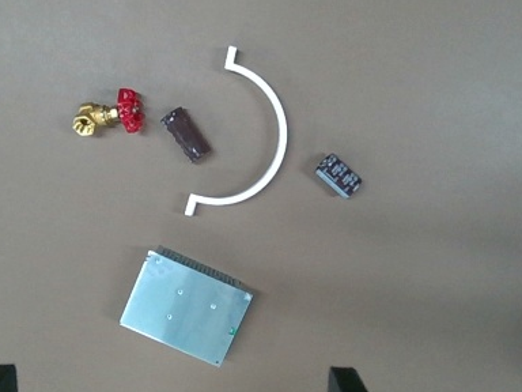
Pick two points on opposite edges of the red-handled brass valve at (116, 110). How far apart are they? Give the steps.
Actual size ≈ 7.4 cm
Endpoints: (78, 113), (142, 109)
Size in the image = √((142 - 78)² + (113 - 109)²) = 64 px
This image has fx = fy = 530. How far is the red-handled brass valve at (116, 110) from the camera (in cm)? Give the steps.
Depth = focal length · actual size / size in the image = 530 · 7.4 / 64 = 61.3 cm
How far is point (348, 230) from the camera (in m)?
0.626
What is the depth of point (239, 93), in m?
0.613
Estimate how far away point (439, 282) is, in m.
0.627
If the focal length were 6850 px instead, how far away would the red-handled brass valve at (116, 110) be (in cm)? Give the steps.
Depth = focal length · actual size / size in the image = 6850 · 7.4 / 64 = 792.0 cm
